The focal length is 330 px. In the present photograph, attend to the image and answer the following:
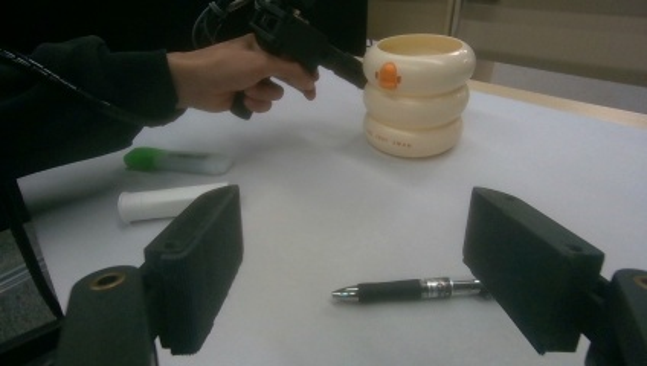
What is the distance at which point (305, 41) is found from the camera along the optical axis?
0.946 feet

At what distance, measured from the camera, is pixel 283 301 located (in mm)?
213

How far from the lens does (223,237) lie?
0.266ft

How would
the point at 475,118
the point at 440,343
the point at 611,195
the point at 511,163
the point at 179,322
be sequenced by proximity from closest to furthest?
the point at 179,322 < the point at 440,343 < the point at 611,195 < the point at 511,163 < the point at 475,118

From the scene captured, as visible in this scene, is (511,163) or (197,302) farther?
(511,163)

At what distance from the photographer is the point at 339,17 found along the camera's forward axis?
130.0 cm

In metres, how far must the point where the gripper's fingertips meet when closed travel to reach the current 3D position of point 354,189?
0.191

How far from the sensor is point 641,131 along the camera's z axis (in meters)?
0.348

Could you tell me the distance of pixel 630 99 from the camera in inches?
70.33

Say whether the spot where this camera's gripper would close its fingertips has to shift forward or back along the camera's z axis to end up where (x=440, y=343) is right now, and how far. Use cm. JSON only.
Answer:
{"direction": "forward", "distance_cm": 7.2}

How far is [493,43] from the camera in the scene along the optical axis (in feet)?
5.066

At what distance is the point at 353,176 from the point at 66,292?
0.793 ft

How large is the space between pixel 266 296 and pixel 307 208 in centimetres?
9.0

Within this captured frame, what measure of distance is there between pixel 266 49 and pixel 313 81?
0.054m

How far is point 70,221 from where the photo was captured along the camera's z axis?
0.961 ft

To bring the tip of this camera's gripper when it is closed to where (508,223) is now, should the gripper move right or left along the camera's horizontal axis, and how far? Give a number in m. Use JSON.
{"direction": "right", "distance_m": 0.038}

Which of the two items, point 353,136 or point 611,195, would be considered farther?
point 353,136

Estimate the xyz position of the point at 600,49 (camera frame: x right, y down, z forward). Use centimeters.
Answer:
(110.2, -53.1, 130.9)

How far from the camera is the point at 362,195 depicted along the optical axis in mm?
294

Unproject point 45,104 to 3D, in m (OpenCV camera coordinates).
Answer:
(-0.219, -0.062, 0.259)

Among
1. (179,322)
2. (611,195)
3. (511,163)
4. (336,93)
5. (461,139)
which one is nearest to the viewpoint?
(179,322)

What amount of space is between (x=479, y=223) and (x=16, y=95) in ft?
1.105

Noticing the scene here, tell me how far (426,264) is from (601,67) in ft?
5.290

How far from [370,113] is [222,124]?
0.657 feet

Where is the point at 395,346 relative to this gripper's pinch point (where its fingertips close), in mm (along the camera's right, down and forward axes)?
(32, 85, 72)

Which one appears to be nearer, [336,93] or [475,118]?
[475,118]

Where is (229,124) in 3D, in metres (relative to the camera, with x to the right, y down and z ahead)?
(-0.121, -0.076, 0.431)
